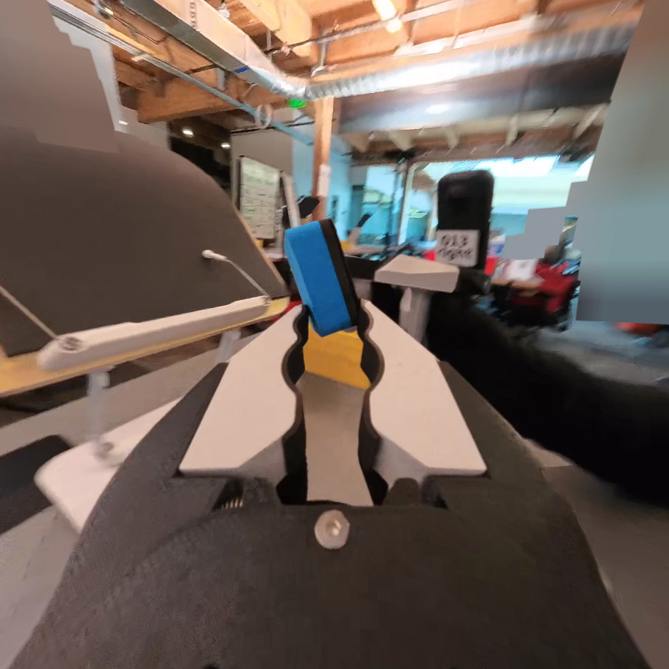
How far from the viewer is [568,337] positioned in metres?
3.29

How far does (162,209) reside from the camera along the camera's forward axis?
0.34 metres

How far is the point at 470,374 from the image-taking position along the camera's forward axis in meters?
0.26

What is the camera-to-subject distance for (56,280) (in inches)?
8.84

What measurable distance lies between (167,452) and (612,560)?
39.4 centimetres

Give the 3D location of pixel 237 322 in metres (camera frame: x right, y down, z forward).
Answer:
(-0.112, -0.014, 0.322)

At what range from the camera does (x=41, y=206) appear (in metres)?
0.25

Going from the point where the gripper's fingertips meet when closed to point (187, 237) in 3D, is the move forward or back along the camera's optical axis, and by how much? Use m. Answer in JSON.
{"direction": "forward", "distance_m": 0.187}

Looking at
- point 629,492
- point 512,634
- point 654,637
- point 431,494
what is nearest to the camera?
point 512,634

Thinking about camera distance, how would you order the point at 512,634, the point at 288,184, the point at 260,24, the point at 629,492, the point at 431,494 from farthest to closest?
the point at 260,24
the point at 288,184
the point at 629,492
the point at 431,494
the point at 512,634

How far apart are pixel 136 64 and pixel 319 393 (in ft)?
22.62

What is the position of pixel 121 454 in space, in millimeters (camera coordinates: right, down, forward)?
(-243, 137, 320)

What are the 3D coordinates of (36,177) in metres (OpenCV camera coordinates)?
(-0.273, -0.144, 0.257)

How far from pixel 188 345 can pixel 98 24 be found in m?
3.84

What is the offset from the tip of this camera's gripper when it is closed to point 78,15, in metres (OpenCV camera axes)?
(-2.665, -3.311, 2.775)

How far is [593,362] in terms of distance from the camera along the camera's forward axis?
262.7cm

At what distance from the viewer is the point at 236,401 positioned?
7.9cm

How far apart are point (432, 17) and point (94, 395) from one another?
15.821ft

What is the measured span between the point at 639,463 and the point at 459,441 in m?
0.36

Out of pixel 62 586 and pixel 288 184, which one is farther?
pixel 288 184

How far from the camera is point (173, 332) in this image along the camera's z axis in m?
0.26

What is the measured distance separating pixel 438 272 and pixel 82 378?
2268 millimetres

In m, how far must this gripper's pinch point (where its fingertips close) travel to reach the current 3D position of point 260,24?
5.29

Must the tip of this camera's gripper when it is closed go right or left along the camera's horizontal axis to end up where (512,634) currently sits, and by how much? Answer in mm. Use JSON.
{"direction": "right", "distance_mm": 24}

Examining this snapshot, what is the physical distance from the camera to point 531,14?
2.72m

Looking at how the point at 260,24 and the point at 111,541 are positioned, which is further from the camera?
the point at 260,24

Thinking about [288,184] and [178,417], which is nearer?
[178,417]
